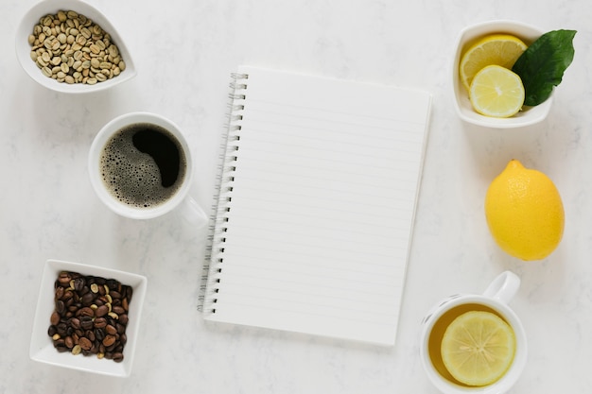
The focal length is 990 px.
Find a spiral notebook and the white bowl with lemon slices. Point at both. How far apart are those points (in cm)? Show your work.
Spiral notebook: pixel (314, 204), depth ~ 83.5 cm
White bowl with lemon slices: pixel (471, 74), depth ~ 81.4 cm
Offset across the image ~ 16.8 cm
Depth offset = 83.5 - 81.4 = 2.1 cm
Straight-line distance = sqrt(offset across the image**2 + depth offset**2) = sqrt(16.8**2 + 2.1**2) = 16.9 cm
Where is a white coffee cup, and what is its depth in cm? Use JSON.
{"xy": [130, 208], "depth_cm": 79.8}
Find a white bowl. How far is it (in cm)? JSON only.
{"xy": [48, 306], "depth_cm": 80.0}
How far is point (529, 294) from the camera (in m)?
0.847
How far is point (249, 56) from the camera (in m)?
0.840
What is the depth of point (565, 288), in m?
0.847
